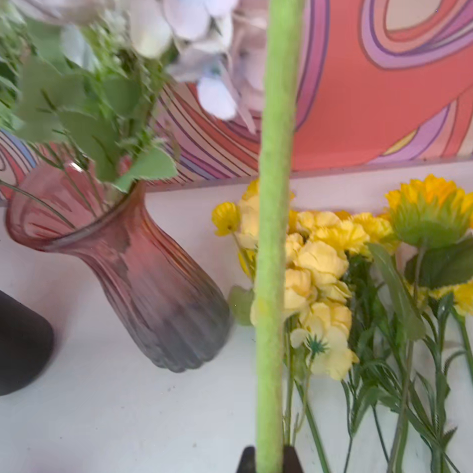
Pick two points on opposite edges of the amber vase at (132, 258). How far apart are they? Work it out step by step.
Physical size ≈ 22.1 cm
Edges: (32, 170), (225, 341)
Size in pixels = sqrt((225 - 32)^2 + (341 - 170)^2) = 258 px
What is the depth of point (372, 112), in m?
0.464
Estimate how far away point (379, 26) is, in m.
0.388
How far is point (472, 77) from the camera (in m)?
0.417
